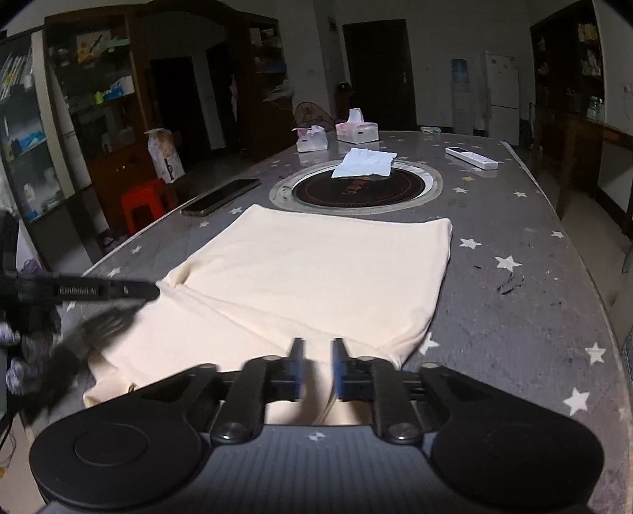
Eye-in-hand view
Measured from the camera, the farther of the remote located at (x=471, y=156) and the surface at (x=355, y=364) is the remote located at (x=471, y=156).
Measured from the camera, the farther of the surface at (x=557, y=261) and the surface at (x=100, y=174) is the surface at (x=100, y=174).
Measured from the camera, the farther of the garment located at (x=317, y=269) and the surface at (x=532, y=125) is the surface at (x=532, y=125).
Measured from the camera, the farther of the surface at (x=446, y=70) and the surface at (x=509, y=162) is the surface at (x=446, y=70).
